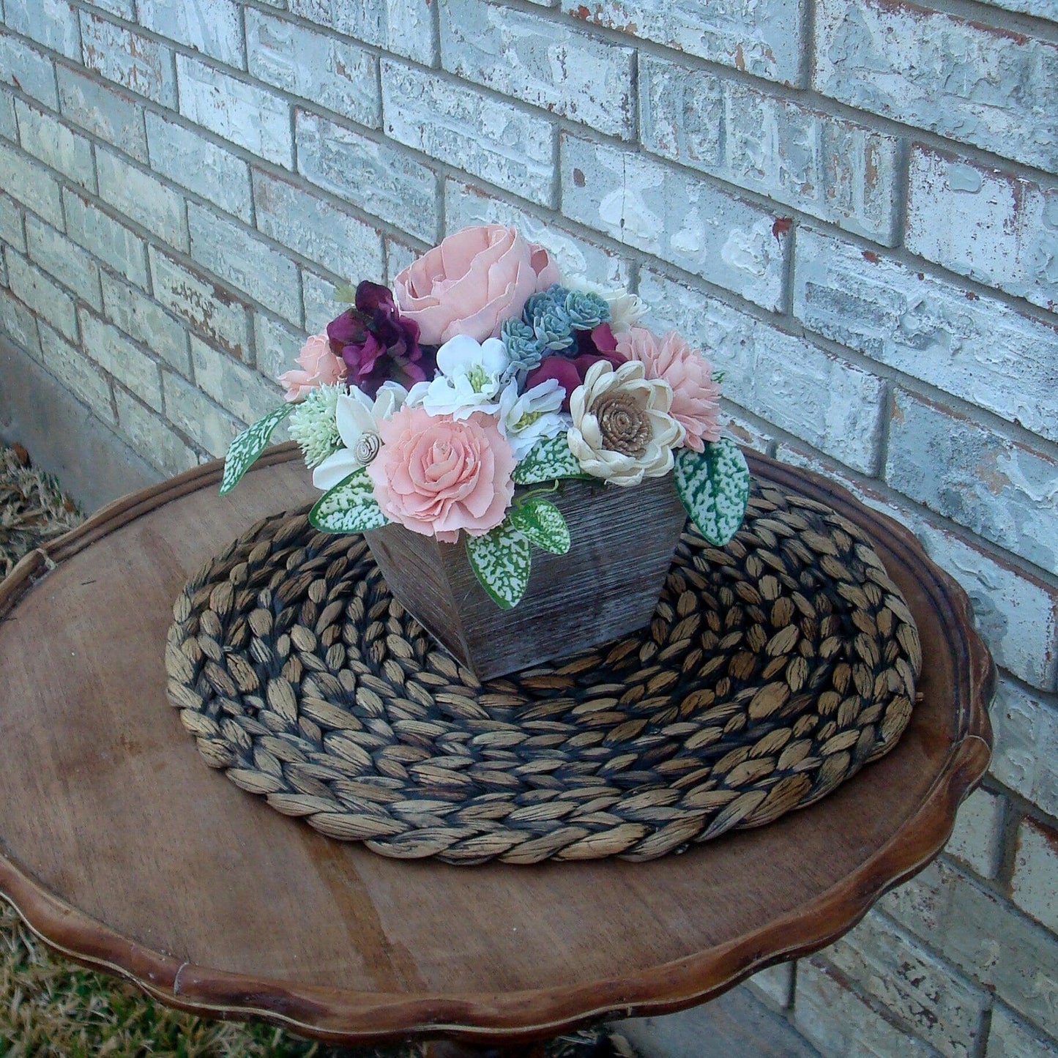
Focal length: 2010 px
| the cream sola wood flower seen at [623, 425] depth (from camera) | 101.9 centimetres |
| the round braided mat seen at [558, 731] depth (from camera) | 106.3 centimetres |
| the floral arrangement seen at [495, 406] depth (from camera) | 101.6 centimetres |
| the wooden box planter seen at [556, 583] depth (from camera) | 108.8 centimetres |
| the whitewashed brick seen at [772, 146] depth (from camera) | 129.2 centimetres |
